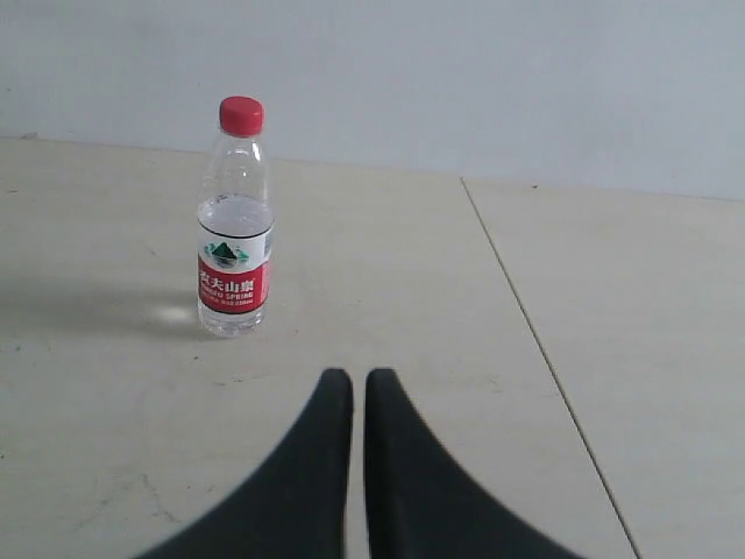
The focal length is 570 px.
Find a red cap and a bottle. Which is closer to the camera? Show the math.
Red cap: pixel (241, 113), depth ≈ 41.8 cm
Bottle: pixel (234, 212), depth ≈ 46.0 cm
Comparison: 41.8 < 46.0
Closer to the camera: red cap
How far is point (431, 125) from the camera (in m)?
0.793
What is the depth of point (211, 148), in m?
0.782
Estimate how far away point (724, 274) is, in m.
0.769
